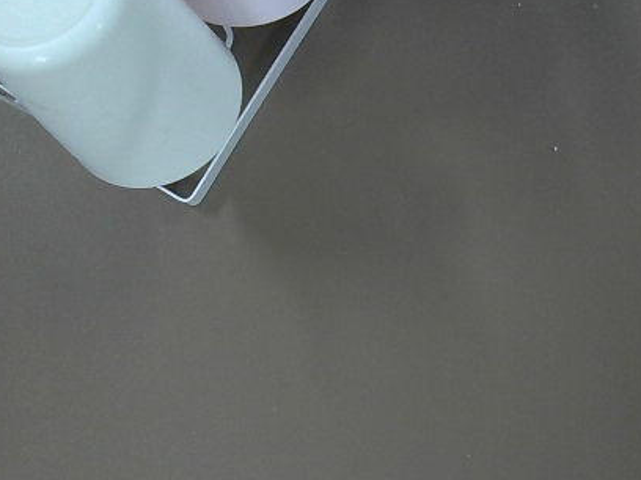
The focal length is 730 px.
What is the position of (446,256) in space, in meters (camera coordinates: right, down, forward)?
(0.064, 0.008, 0.366)

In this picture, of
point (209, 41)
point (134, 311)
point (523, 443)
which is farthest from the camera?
point (134, 311)

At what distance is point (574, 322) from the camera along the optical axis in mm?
356

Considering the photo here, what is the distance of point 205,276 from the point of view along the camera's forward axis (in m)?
0.379

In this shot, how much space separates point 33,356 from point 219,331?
9.6cm

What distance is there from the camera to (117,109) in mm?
251

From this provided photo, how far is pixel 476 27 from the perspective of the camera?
1.226 ft

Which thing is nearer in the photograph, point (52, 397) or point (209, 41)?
point (209, 41)

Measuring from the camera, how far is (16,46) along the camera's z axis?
0.226m

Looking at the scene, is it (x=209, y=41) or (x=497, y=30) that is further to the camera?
(x=497, y=30)

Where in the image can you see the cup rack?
(245, 124)

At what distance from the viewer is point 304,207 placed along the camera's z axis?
376 mm

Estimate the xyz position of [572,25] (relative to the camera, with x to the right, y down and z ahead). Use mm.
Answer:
(129, -110, 368)

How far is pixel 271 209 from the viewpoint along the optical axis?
378 millimetres

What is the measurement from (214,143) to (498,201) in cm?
15.2

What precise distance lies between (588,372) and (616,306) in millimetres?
36

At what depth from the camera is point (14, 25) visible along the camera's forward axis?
22.7cm

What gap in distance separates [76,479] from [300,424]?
117mm
